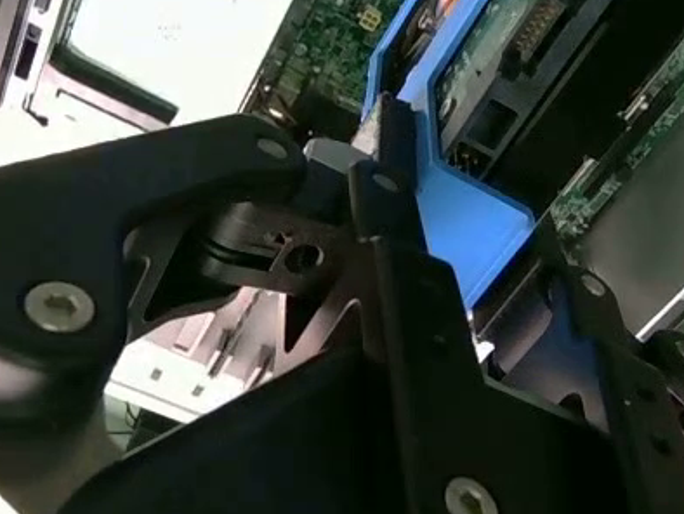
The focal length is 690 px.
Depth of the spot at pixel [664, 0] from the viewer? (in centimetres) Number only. 11.1
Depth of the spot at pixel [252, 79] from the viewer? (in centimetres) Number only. 30.0
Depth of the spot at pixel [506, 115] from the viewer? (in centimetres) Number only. 12.6
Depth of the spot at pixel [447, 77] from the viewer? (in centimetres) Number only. 15.0
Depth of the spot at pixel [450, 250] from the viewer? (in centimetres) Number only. 12.5
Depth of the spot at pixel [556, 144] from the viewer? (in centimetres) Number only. 12.6
